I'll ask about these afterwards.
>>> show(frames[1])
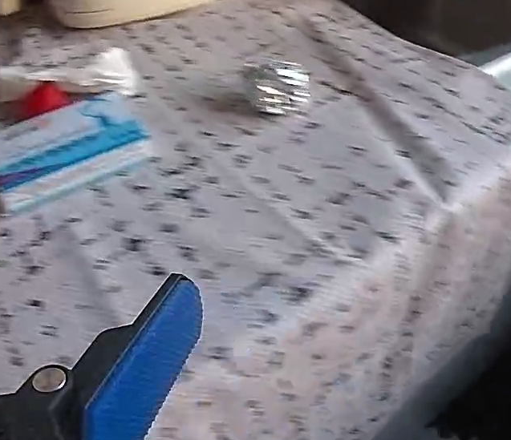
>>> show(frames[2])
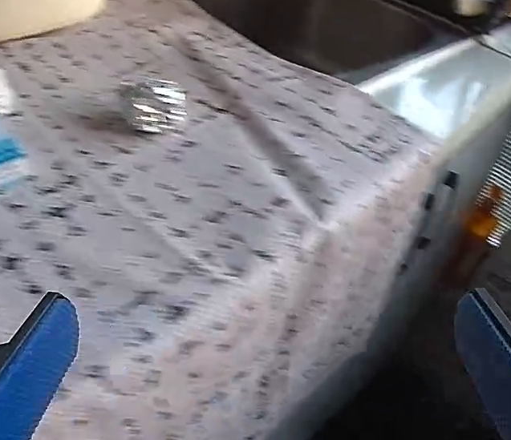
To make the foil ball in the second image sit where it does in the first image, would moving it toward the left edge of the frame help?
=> No
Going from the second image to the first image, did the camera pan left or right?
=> Left
